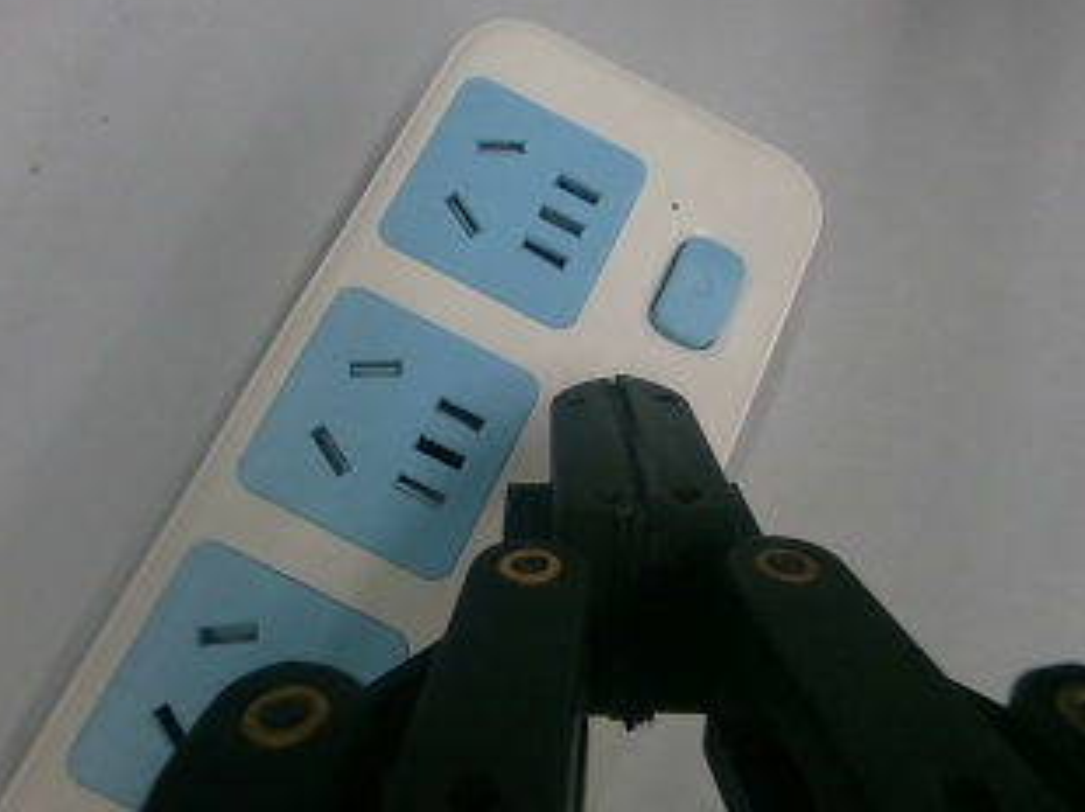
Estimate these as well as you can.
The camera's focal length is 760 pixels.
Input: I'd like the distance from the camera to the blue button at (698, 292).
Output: 12.3 cm
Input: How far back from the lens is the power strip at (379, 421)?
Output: 11.3 cm
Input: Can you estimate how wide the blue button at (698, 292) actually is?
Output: 1.2 cm
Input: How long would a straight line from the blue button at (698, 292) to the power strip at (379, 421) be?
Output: 5.5 cm
